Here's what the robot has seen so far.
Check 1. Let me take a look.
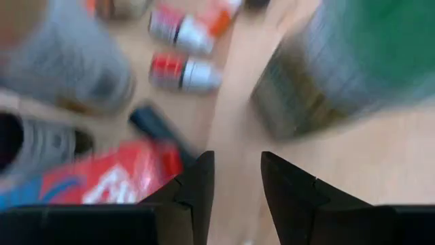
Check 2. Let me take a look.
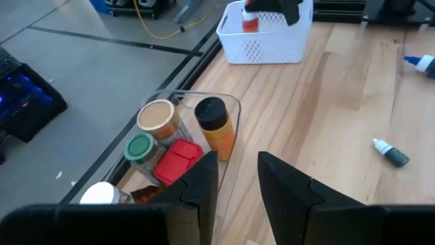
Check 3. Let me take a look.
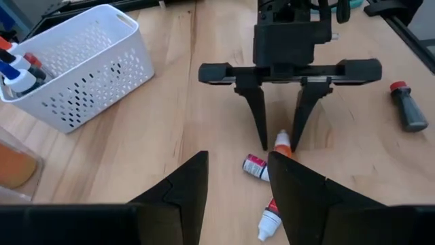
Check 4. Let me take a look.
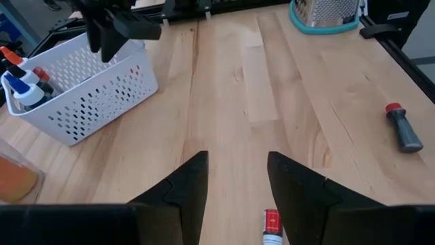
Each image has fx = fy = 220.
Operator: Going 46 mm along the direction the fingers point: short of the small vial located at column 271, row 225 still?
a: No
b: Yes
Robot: b
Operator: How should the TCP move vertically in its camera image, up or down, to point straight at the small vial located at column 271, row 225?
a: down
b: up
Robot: a
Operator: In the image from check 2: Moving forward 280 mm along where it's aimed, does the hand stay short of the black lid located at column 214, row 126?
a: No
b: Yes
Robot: a
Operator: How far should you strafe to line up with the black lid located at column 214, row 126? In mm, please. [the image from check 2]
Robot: left by 17 mm
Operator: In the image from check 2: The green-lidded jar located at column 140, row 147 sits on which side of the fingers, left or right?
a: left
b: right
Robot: a
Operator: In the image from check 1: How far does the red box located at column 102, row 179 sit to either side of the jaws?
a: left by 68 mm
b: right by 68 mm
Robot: a
